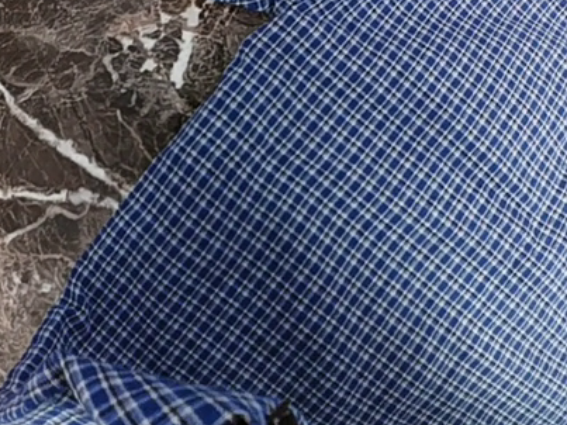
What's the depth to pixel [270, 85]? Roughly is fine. 19 cm
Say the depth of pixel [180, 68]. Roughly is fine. 20 cm
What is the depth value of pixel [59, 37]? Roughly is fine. 19 cm
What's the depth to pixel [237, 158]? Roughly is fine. 19 cm
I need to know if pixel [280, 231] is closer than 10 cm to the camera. no
